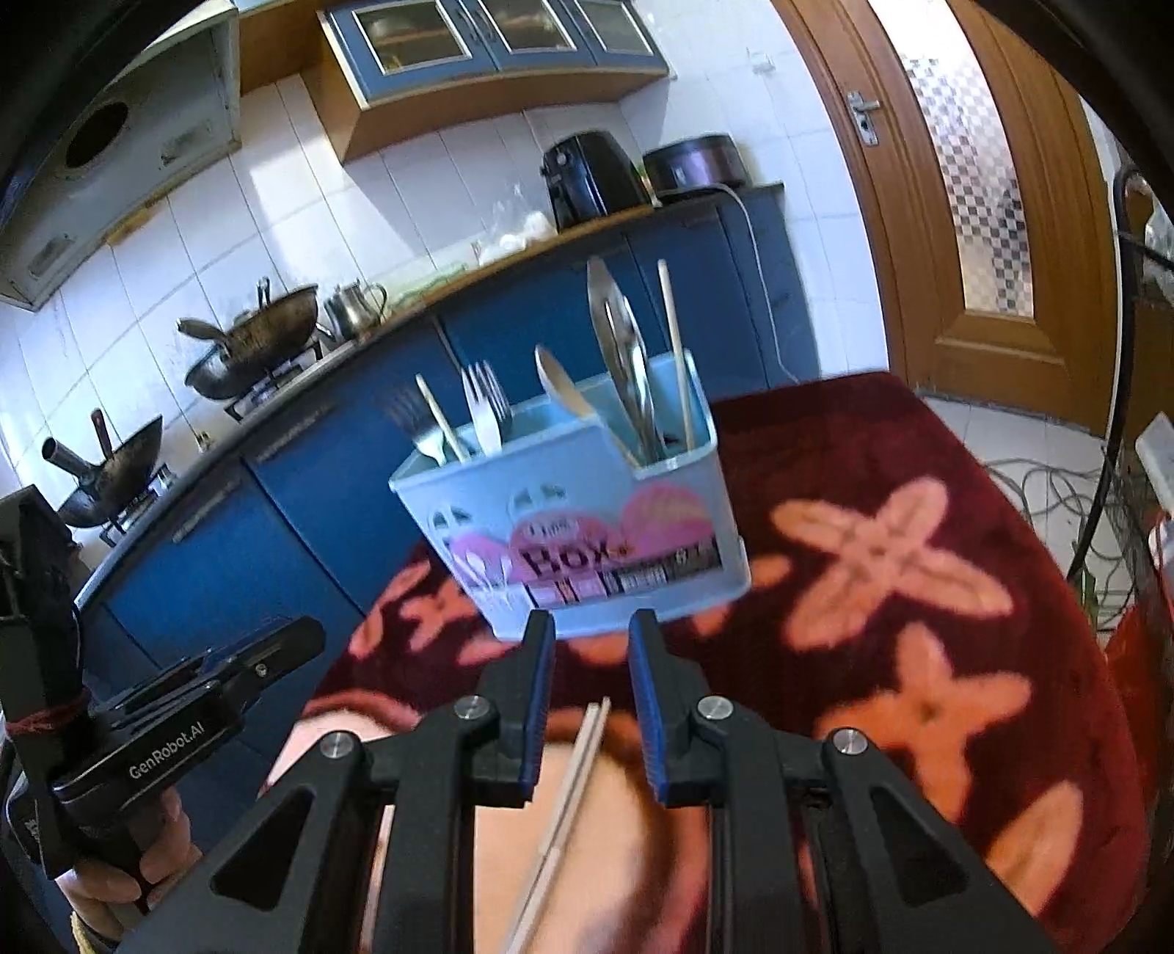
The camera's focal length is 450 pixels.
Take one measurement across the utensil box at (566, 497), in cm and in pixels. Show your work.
True size ≈ 15.9 cm
Opposite edges: (532, 399), (613, 630)
Size in pixels = √((613 - 532)² + (630 - 399)²) = 245 px
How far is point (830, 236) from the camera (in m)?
1.13
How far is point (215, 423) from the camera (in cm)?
82.5
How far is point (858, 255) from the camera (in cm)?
110.1
